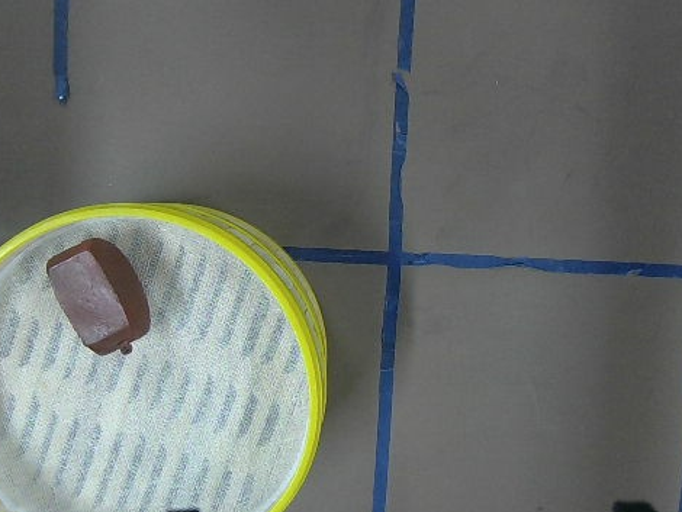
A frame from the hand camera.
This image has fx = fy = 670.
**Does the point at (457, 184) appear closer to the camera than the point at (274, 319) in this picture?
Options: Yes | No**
No

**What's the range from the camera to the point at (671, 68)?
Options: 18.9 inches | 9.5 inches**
18.9 inches

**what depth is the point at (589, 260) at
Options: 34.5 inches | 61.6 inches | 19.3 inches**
19.3 inches

